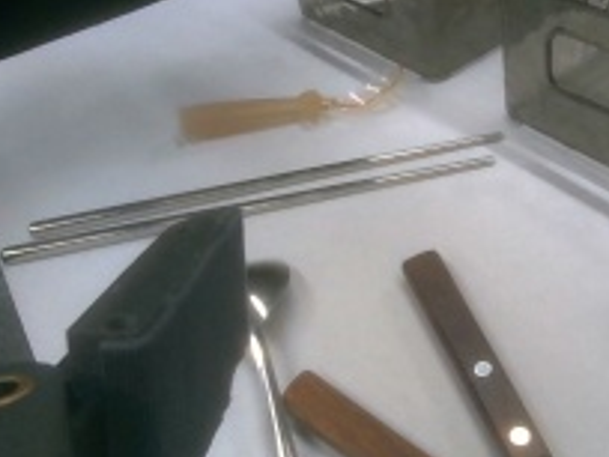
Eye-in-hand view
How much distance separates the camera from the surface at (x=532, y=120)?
Approximately 0.308 metres.
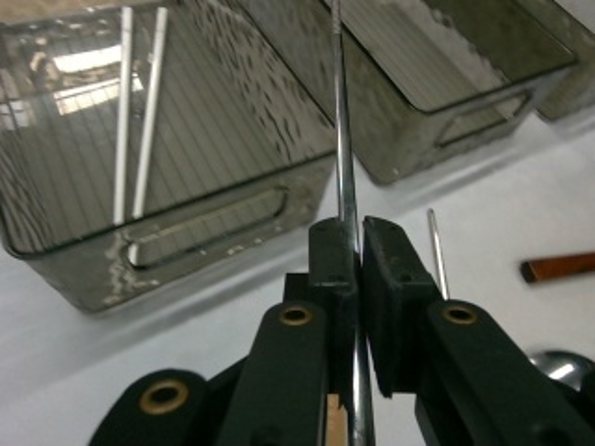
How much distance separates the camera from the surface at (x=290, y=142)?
Approximately 0.264 metres.
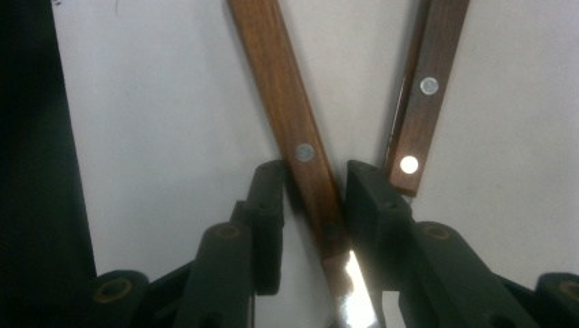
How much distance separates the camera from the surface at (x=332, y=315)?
Approximately 0.114 metres.
